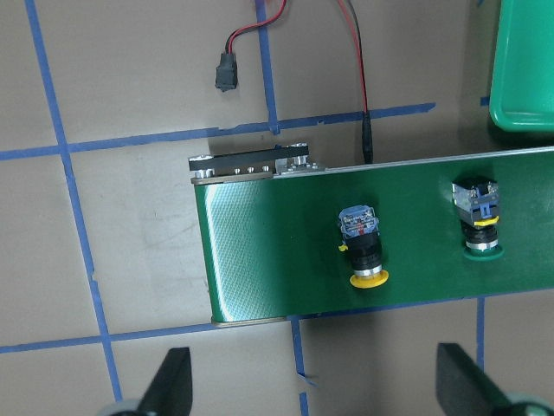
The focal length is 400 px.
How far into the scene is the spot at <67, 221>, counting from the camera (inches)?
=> Its depth is about 18.6 in.
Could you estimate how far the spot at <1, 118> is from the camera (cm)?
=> The depth is 44.4 cm.
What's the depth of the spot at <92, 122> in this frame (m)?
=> Maybe 0.449 m.
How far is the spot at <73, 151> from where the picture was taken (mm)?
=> It's 455 mm away.
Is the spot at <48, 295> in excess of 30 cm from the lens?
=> yes
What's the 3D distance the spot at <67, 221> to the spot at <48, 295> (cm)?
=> The distance is about 10.0 cm.
